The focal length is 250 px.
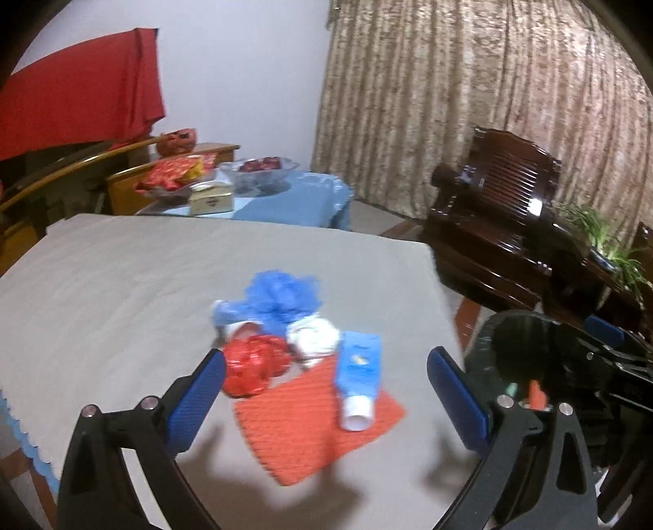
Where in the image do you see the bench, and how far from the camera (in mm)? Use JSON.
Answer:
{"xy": [122, 285], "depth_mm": 333}

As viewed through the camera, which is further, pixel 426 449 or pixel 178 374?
pixel 178 374

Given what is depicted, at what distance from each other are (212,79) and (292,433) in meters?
2.011

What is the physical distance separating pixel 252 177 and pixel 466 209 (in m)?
1.451

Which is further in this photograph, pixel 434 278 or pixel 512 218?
pixel 512 218

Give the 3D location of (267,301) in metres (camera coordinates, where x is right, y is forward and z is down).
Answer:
(-0.066, 0.273, 0.027)

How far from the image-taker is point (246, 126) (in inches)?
65.77

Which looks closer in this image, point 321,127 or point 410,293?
point 410,293

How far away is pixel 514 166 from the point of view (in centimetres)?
121.7

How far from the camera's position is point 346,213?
44.37 inches

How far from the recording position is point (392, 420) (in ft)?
0.699

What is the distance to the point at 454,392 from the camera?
80 mm

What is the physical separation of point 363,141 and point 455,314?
1.741 meters

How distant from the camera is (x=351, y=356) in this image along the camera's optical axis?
10.59 inches

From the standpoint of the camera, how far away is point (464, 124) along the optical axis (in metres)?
1.425

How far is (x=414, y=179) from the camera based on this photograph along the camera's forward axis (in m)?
1.943

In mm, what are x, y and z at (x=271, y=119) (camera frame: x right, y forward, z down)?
(-475, 1812, -1371)

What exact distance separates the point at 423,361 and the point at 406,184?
2.035m
